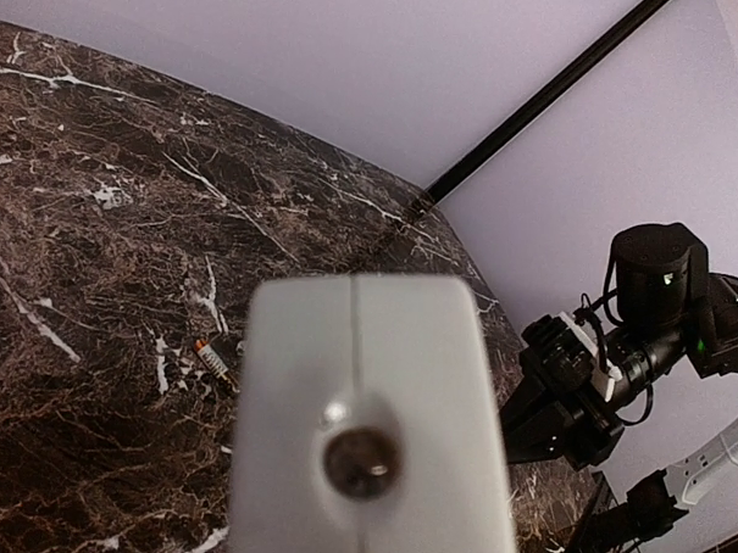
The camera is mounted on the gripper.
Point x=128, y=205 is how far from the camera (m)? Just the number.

0.285

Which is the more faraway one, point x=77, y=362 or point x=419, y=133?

point x=419, y=133

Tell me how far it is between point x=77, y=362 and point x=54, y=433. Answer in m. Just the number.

0.045

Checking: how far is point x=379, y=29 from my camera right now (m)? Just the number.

0.552

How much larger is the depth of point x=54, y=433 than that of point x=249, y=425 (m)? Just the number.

0.095

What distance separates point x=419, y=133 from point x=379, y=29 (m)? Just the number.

0.267

